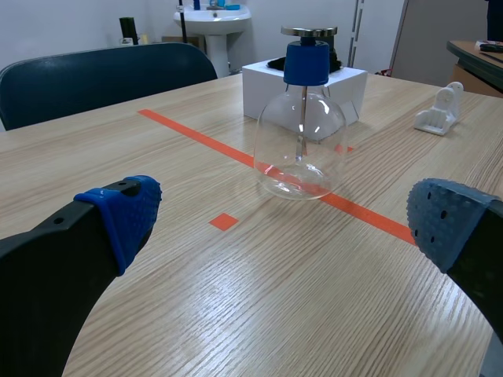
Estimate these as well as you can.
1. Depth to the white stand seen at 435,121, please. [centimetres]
roughly 46 centimetres
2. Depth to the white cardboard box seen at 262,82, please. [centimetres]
roughly 46 centimetres
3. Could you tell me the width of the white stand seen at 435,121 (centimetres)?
roughly 4 centimetres
